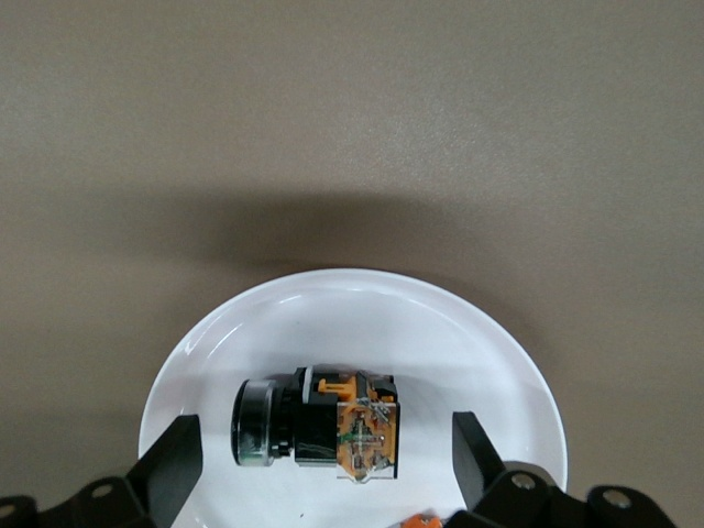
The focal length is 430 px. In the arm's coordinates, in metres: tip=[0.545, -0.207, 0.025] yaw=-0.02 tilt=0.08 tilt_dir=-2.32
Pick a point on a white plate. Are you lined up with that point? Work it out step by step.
White plate: pixel (440, 331)
Spot straight below the gripper: (327, 417)
Error right in the picture ~ 0.047 m
Error up in the picture ~ 0.027 m
Picture right, in the arm's axes = (cos(yaw), sin(yaw)) = (cos(-0.02), sin(-0.02)) = (1.000, -0.020)
Picture up, in the arm's axes = (-sin(yaw), cos(yaw)) = (0.020, 1.000)
Move = error right * picture right + error up * picture up = 0.047 * (1.000, -0.020) + 0.027 * (0.020, 1.000) = (0.048, 0.026) m
New position = tip + move = (0.545, -0.207) + (0.048, 0.026) = (0.593, -0.181) m
Distance to move = sqrt(0.048**2 + 0.026**2) = 0.055 m
Lined up (within 0.02 m)? 0.055 >= 0.02, so no
